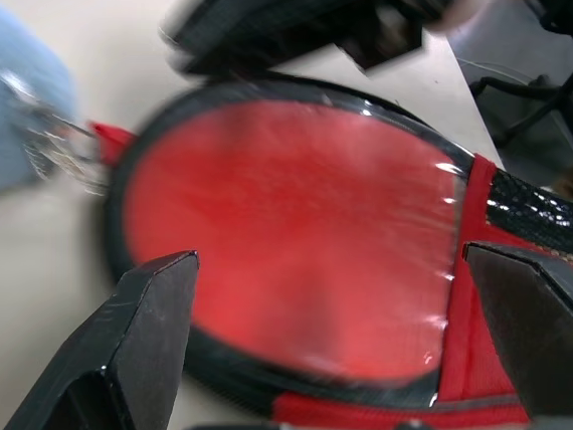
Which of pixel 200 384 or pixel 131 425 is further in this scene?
pixel 200 384

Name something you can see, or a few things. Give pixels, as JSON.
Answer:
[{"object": "clear plastic panel", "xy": [304, 243]}]

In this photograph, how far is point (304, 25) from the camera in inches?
5.69

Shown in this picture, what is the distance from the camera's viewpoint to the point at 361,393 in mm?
133

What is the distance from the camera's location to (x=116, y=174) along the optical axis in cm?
15.7

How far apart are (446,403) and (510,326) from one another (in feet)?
0.238

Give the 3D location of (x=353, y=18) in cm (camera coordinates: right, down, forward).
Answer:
(2.5, -7.2, 14.4)

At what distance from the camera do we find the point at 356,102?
0.231 metres

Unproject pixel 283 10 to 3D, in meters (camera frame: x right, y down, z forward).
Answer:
(-0.001, -0.072, 0.139)

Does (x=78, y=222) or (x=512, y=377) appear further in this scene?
(x=78, y=222)

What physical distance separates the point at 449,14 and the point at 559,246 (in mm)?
129

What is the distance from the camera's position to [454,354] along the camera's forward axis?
15.1 centimetres

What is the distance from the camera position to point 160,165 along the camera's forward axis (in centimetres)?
16.5

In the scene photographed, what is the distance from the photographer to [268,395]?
0.125 m

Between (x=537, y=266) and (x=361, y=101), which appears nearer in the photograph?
(x=537, y=266)

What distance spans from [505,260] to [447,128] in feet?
0.601

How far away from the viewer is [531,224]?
0.651ft

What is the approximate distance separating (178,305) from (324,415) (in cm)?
6.9
